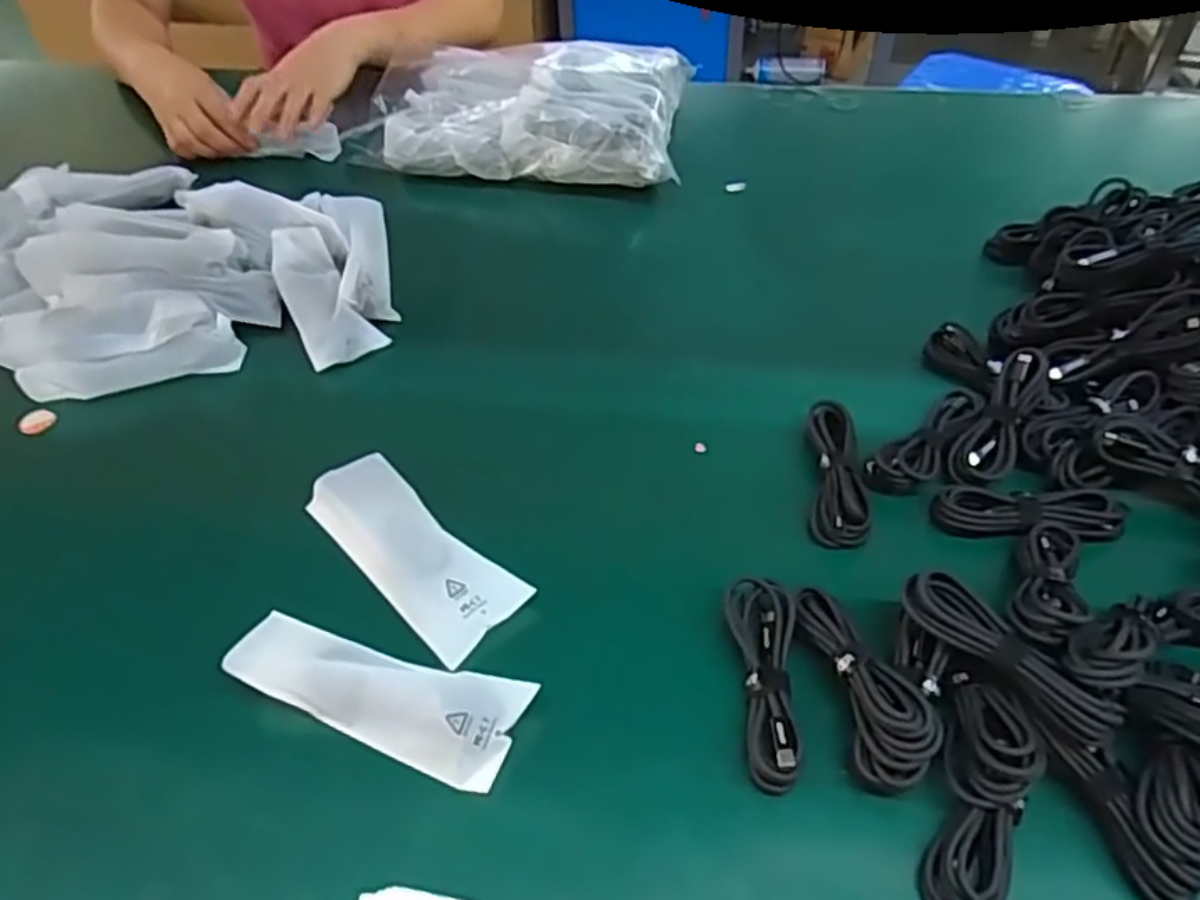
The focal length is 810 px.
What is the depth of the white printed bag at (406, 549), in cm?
49.1
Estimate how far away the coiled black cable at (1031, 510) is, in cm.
51.1
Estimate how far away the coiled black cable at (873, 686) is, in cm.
42.0
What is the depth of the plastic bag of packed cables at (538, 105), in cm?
82.1
